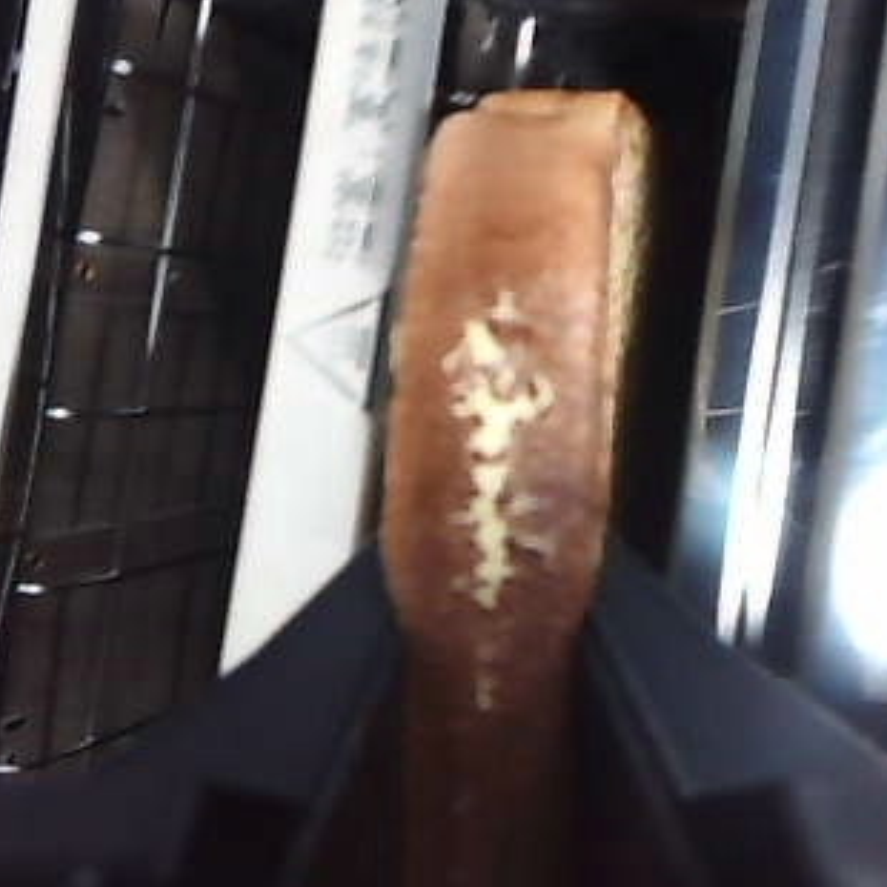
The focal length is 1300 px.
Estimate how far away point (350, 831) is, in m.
0.087
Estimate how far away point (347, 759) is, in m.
0.084
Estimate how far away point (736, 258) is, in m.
0.143
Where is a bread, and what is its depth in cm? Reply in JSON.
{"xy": [513, 353], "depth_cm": 9.5}
